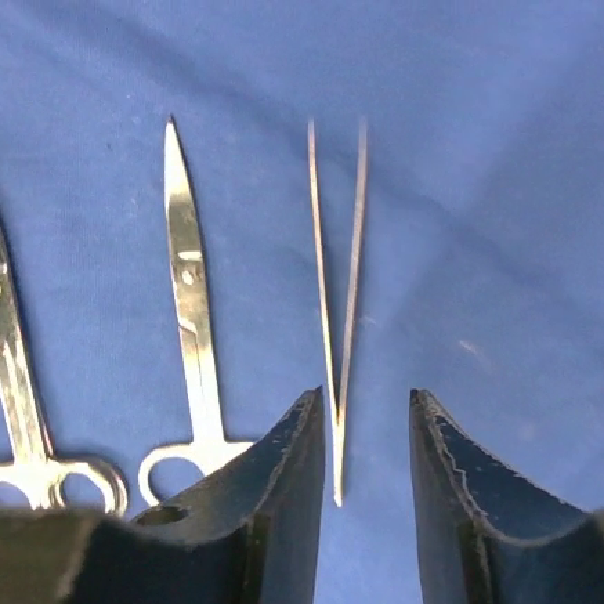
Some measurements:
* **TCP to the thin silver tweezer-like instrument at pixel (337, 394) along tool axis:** 0.033 m
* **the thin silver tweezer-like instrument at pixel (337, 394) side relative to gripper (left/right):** Left
